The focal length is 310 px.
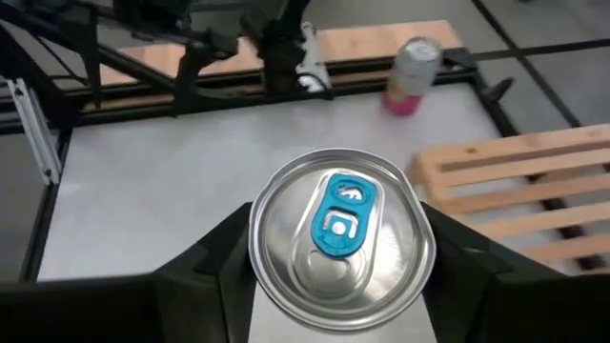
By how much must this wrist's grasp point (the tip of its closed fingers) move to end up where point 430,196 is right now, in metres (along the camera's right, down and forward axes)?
(0.108, 0.005, 0.182)

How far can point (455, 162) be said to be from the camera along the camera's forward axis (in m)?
0.305

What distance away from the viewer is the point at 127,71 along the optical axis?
45.5 cm

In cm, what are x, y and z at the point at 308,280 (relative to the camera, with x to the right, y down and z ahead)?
(0.1, 2.9, 8.4)

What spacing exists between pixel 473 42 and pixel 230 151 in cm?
195.1

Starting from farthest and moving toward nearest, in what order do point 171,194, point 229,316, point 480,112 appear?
point 480,112, point 171,194, point 229,316

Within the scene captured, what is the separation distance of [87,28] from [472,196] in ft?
1.235

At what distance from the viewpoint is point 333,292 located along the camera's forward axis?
0.271 ft

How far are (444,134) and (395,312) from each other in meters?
0.520

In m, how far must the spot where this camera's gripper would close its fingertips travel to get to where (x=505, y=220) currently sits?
0.239

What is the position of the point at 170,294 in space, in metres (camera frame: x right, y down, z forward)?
(-0.019, 0.017, 0.044)

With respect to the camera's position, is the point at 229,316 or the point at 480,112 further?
the point at 480,112

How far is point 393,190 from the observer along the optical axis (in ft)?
0.313

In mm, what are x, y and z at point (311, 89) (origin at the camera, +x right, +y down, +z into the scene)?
(13, -147, 553)

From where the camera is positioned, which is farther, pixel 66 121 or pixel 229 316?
pixel 66 121

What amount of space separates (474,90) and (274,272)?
24.76 inches

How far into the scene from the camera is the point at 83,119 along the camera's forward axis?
0.525 metres

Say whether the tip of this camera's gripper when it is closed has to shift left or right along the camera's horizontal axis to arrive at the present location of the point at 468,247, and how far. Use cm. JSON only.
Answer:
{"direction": "right", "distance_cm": 2.9}

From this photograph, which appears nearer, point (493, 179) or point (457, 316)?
point (457, 316)

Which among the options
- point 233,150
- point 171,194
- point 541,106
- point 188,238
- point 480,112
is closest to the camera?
point 188,238

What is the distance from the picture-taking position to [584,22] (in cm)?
201.8

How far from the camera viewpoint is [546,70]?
1781 millimetres

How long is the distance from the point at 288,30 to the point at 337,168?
1.306ft

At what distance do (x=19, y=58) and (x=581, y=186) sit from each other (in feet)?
2.237

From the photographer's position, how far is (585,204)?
0.303m

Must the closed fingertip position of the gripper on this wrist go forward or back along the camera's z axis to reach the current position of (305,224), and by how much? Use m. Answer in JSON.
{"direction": "back", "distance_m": 0.019}

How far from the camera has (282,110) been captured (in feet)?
1.837
